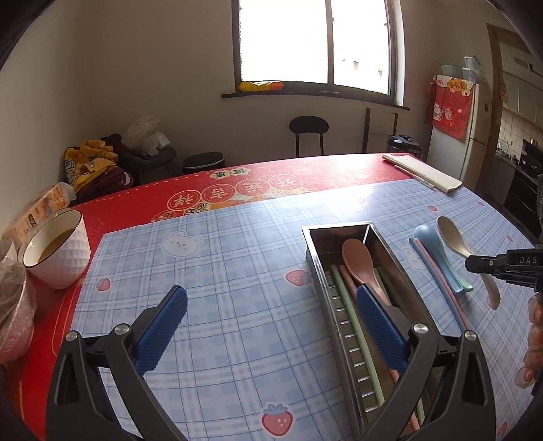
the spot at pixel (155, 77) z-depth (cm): 79
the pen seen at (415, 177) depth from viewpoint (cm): 47
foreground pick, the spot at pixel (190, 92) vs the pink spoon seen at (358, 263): pink spoon seen at (358, 263)
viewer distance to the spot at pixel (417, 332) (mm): 58
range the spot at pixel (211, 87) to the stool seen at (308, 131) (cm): 63
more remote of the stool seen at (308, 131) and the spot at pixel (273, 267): stool seen at (308, 131)
